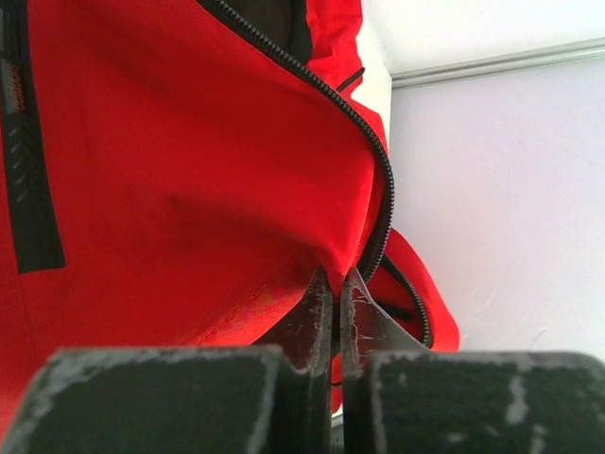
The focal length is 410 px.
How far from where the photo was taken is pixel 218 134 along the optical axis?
171 mm

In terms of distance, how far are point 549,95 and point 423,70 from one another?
0.917ft

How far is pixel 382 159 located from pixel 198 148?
81 millimetres

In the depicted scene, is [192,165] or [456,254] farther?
[456,254]

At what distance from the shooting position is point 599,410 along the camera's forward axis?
2.9 centimetres

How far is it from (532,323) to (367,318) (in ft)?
2.54

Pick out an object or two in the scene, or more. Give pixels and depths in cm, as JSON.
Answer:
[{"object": "black pocket slit", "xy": [25, 161], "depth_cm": 18.7}]

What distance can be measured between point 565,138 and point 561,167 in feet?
0.21

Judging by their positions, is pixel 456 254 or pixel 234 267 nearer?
pixel 234 267

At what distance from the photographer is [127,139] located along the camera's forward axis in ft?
0.61

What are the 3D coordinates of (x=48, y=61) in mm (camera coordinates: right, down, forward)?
(-114, -75, 195)

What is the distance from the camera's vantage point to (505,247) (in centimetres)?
77.9

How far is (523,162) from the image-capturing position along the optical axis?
0.80 meters

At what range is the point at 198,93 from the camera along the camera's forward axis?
0.564 ft

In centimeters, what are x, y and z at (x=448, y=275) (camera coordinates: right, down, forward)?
(30.5, 10.1, 81.9)

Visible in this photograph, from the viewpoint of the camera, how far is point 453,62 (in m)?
0.88

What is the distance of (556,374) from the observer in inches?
1.22

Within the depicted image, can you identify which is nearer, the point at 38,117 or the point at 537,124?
the point at 38,117
